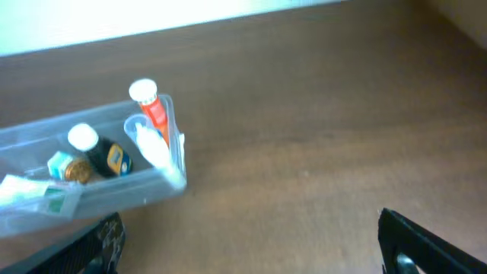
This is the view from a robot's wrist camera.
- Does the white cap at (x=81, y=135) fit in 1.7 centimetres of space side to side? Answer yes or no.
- No
